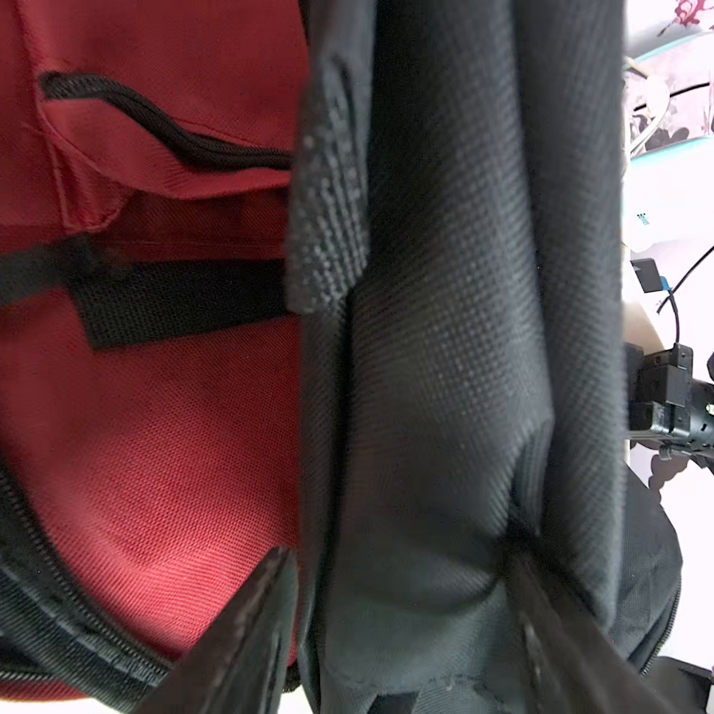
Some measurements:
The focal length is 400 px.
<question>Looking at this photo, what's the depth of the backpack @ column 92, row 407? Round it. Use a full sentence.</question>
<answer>The camera is separated from the backpack @ column 92, row 407 by 12 cm.</answer>
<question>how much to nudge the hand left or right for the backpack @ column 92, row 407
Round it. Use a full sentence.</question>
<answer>The sideways correction needed to align the end effector with the backpack @ column 92, row 407 is 9 cm left.</answer>
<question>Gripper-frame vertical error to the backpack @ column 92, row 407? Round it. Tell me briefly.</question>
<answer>The gripper should go 2 cm up.</answer>
